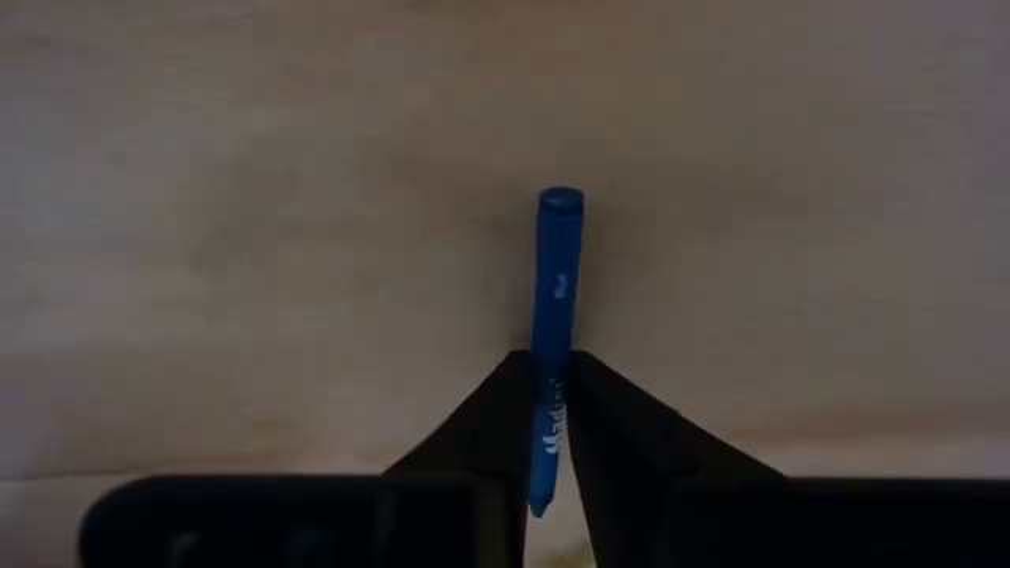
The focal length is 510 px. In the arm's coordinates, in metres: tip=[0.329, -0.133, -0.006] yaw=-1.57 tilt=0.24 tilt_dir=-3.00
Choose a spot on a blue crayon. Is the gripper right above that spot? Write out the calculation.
Blue crayon: pixel (554, 300)
Going straight down, the gripper lands at: (551, 351)
Error right in the picture ≈ -0.002 m
Error up in the picture ≈ 0.022 m
Picture right, in the arm's axes = (cos(yaw), sin(yaw)) = (cos(-1.57), sin(-1.57)) = (0.001, -1.000)
Picture up, in the arm's axes = (-sin(yaw), cos(yaw)) = (1.000, 0.001)
Move = error right * picture right + error up * picture up = -0.002 * (0.001, -1.000) + 0.022 * (1.000, 0.001) = (0.022, 0.002) m
New position = tip + move = (0.329, -0.133) + (0.022, 0.002) = (0.351, -0.131) m
Length of the move = sqrt(0.022^2 + 0.002^2) = 0.022 m
Lined up (within 0.02 m)? 0.022 >= 0.02, so no
